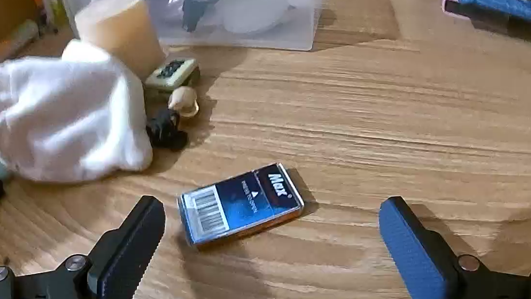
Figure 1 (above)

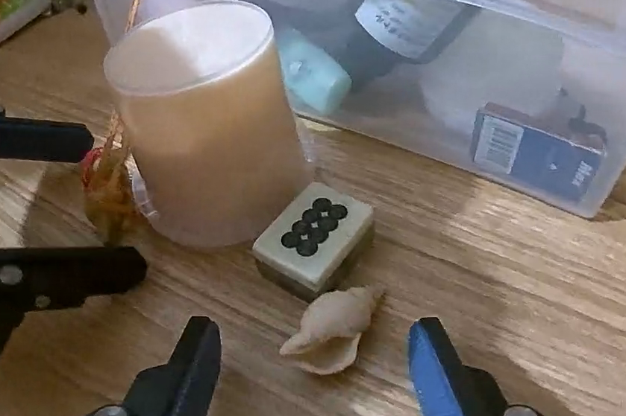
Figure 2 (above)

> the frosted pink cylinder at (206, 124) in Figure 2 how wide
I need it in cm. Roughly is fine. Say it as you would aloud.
five centimetres
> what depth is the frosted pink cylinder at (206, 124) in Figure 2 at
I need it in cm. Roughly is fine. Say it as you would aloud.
twelve centimetres
